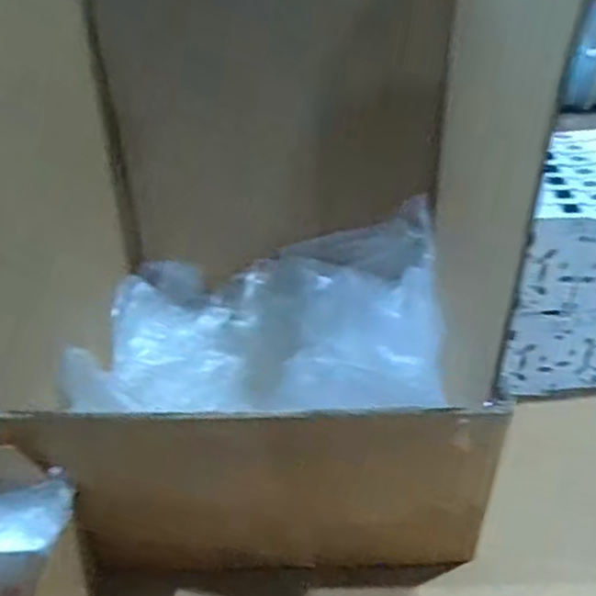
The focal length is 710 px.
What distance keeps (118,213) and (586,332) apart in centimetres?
40.8

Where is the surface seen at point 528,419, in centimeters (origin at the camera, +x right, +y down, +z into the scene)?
(18.9, 9.9, 56.9)

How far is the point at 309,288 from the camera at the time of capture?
65.0cm

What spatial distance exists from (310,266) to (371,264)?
5.7 cm

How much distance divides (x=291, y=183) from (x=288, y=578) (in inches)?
13.21

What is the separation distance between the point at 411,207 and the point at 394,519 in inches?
11.69

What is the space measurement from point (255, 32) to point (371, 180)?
15.2 cm

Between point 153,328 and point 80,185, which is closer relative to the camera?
point 80,185

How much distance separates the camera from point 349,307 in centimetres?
63.5

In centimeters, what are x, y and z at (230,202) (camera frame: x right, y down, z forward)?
(-5.8, -8.1, 64.1)

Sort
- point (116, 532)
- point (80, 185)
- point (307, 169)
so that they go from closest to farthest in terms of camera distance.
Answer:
point (116, 532), point (80, 185), point (307, 169)

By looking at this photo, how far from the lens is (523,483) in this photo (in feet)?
1.69

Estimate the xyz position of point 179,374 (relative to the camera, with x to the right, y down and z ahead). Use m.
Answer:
(-0.097, 0.064, 0.593)

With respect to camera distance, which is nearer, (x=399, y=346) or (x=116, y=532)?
(x=116, y=532)

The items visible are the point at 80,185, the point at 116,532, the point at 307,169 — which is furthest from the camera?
the point at 307,169

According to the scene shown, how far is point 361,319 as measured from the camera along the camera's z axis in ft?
2.05

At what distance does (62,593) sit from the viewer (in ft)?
1.46

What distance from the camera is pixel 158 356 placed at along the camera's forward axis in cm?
61.5

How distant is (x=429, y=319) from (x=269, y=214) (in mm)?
170

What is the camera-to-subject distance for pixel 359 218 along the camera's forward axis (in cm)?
65.5

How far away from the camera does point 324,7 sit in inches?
22.06

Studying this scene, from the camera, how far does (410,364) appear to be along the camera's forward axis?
1.866ft
